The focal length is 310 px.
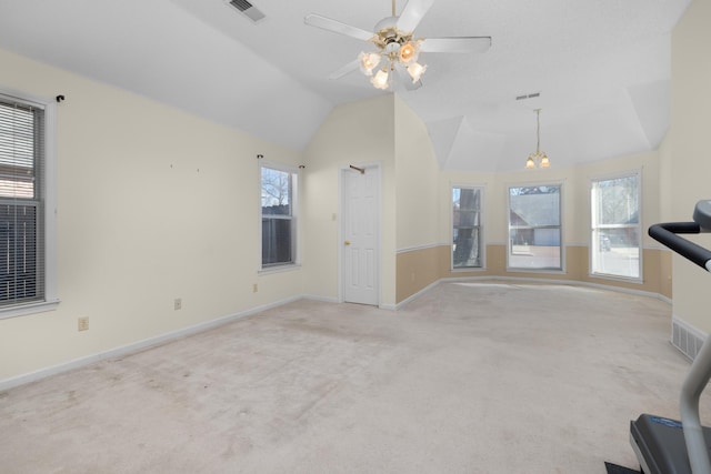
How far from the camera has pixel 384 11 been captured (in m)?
2.74

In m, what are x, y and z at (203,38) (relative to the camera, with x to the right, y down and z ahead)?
(-1.45, -1.90, 2.97)

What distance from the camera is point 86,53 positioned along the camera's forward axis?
2.58m

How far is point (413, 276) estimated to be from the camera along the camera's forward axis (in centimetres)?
524

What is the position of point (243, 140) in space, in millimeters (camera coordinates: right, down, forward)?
(-1513, -1310, 4215)

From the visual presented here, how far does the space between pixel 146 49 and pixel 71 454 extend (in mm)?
3088

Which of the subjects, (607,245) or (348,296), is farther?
(607,245)

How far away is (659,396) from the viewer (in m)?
2.11

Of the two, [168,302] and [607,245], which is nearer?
[168,302]

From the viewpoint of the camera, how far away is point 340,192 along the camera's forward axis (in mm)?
4898

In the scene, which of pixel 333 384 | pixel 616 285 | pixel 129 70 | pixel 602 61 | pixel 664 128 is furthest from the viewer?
pixel 616 285

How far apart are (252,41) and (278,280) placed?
3099 mm

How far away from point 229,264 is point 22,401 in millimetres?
2149

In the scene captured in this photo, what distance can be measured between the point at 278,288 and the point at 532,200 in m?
5.79

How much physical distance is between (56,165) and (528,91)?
545cm

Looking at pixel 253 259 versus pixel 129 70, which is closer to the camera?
pixel 129 70

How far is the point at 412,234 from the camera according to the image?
17.0ft

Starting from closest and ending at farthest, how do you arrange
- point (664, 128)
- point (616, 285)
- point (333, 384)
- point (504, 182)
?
1. point (333, 384)
2. point (664, 128)
3. point (616, 285)
4. point (504, 182)

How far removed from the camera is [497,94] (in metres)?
4.52

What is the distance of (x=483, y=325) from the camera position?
377 centimetres

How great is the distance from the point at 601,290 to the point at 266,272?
6.14 meters

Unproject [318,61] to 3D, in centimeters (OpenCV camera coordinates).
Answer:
(-43, -201, 356)

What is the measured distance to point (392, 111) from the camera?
4406 mm
